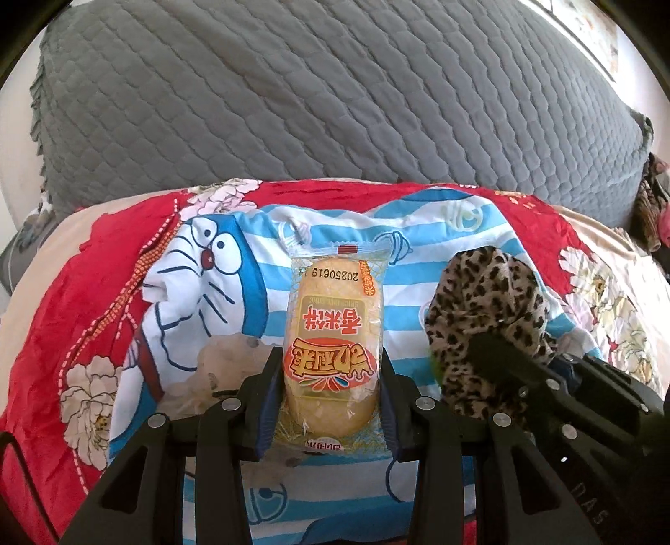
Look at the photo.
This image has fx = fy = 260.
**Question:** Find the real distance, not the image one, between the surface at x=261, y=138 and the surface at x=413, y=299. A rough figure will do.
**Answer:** Approximately 341 mm.

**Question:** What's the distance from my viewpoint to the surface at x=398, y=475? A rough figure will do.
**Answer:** Approximately 117 mm.

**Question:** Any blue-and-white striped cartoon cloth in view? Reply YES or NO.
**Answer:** YES.

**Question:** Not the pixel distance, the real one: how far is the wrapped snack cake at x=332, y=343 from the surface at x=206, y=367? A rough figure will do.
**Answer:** Approximately 66 mm.

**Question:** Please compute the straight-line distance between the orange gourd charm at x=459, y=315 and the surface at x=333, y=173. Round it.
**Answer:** I can't find the orange gourd charm in this picture.

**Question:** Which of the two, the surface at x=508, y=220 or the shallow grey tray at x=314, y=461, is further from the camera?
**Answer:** I can't see the shallow grey tray here.

